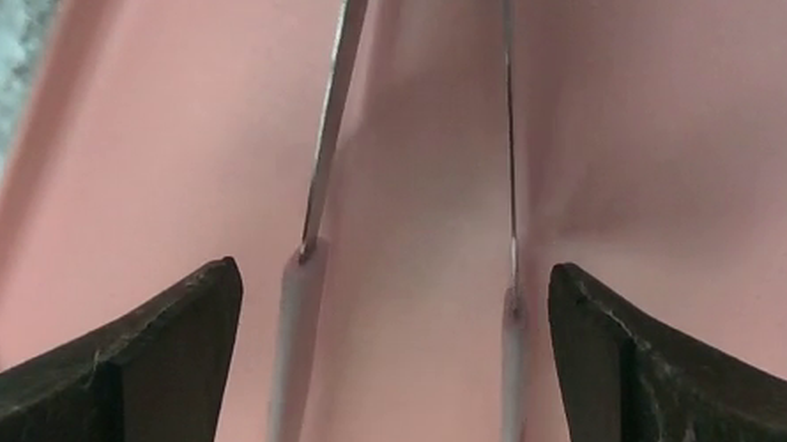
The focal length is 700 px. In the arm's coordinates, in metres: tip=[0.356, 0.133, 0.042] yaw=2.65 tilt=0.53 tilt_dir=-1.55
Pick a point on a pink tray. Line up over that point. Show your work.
Pink tray: at (697, 29)
Going straight down, the gripper lands at: (423, 232)
Offset right in the image ≈ 0.056 m
Offset up in the image ≈ 0.052 m
Image right, in the arm's axes = (cos(yaw), sin(yaw)) = (cos(2.65), sin(2.65)) = (-0.882, 0.472)
Image up, in the arm's axes = (-sin(yaw), cos(yaw)) = (-0.472, -0.882)
Move = offset right · image right + offset up · image up = 0.056 · (-0.882, 0.472) + 0.052 · (-0.472, -0.882) = (-0.074, -0.019) m
New position = tip + move = (0.356, 0.133) + (-0.074, -0.019) = (0.282, 0.114) m
Distance to move = √((-0.074)² + (-0.019)²) = 0.076 m
Lined up before the move (within 0.02 m)? 0.076 ≥ 0.02, so no
